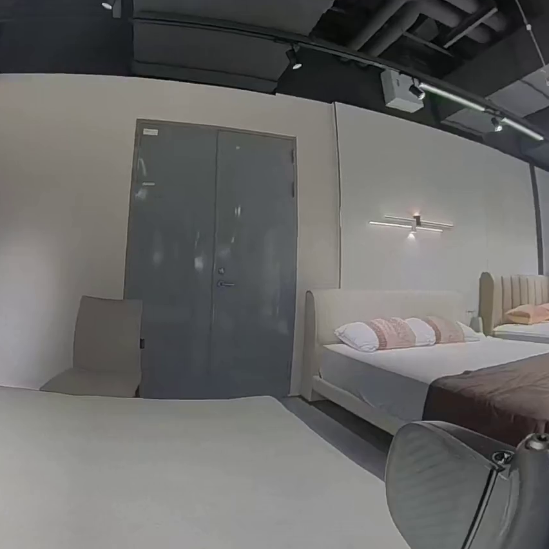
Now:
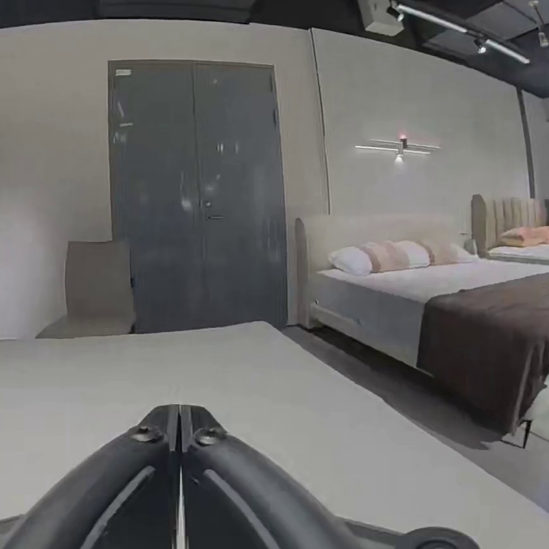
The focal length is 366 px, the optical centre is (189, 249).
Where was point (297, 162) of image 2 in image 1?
[312, 234]
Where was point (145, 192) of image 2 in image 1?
[160, 253]
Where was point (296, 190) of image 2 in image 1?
[308, 262]
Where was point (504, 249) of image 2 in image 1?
[510, 326]
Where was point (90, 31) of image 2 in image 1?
[122, 87]
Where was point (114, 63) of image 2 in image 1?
[142, 121]
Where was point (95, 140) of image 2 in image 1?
[116, 195]
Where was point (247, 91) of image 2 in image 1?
[268, 160]
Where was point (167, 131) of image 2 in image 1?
[187, 194]
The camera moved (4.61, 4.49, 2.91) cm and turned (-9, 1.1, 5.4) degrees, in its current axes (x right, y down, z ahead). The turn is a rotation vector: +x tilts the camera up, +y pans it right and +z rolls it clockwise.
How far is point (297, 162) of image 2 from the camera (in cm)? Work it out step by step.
Same point in image 1: (312, 234)
Lens distortion: small
With the camera's turn undone = (312, 234) rotated by (9, -1.1, -5.4) degrees = (302, 164)
Disparity in x = 302 - 297 = 5 px, too small to triangulate
Depth by eye ≈ 307.8 cm
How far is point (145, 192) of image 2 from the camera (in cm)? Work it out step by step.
Same point in image 1: (160, 253)
Lens distortion: small
With the camera's turn undone = (160, 253) rotated by (9, -1.1, -5.4) degrees = (150, 198)
Disparity in y = 198 - 192 = 6 px, too small to triangulate
Depth by eye ≈ 290.3 cm
